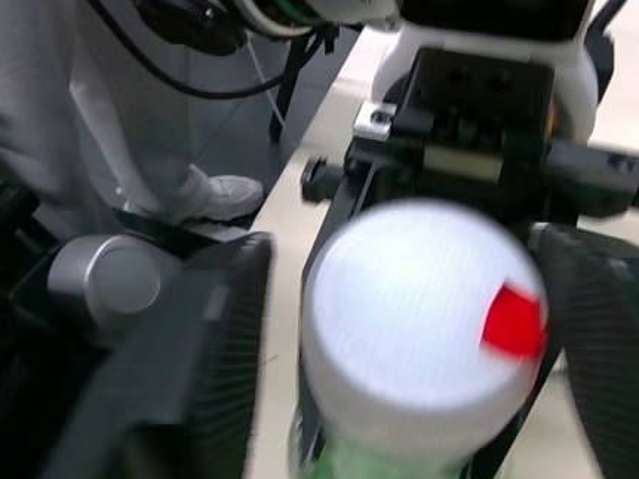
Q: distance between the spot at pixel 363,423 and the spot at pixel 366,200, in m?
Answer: ~0.066 m
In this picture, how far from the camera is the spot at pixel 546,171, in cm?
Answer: ~13.0 cm
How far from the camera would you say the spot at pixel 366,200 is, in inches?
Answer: ~5.7 in
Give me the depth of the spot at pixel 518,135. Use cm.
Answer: ~12.7 cm
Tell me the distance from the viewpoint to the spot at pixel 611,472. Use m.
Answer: ~0.078 m
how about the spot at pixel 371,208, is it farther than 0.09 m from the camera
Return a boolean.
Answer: true
